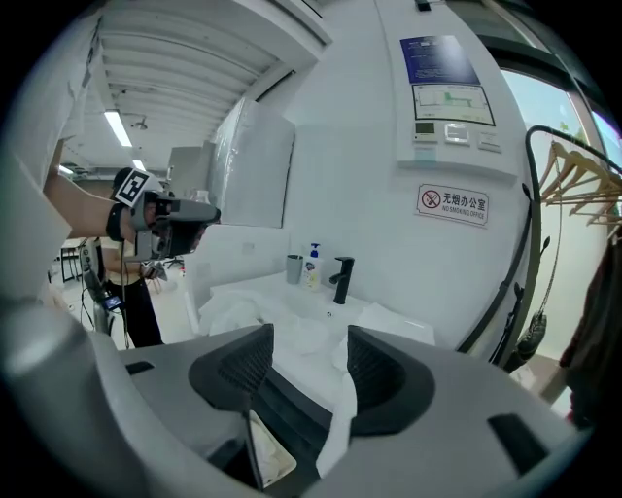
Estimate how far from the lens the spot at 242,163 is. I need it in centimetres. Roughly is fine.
60 centimetres from the camera.
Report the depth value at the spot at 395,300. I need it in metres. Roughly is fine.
Around 0.50 metres.
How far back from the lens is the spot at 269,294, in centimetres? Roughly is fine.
The camera is 55 centimetres from the spot at 269,294.
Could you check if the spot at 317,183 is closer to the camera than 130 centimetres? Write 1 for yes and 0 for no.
1
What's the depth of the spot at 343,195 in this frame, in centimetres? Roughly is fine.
Somewhere near 61 centimetres.
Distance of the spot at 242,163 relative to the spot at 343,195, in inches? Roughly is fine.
20 inches
